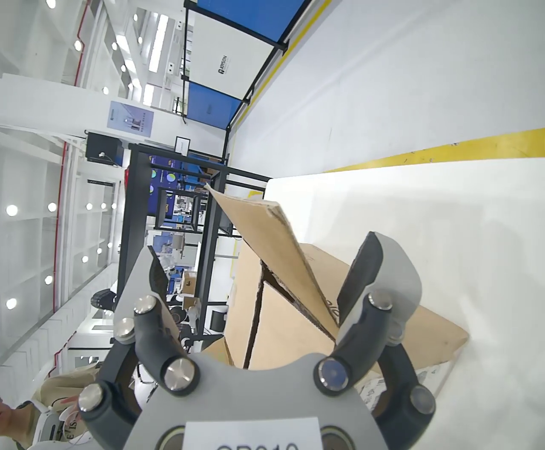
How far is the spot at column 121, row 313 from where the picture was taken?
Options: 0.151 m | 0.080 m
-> 0.080 m
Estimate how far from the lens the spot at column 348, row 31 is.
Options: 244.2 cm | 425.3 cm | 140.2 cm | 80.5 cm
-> 140.2 cm
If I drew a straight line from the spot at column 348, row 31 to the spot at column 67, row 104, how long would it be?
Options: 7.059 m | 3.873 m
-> 3.873 m
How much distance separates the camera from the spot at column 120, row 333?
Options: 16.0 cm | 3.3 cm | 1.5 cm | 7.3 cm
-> 7.3 cm
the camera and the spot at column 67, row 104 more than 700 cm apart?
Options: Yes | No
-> No
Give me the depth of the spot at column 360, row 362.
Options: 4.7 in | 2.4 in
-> 2.4 in
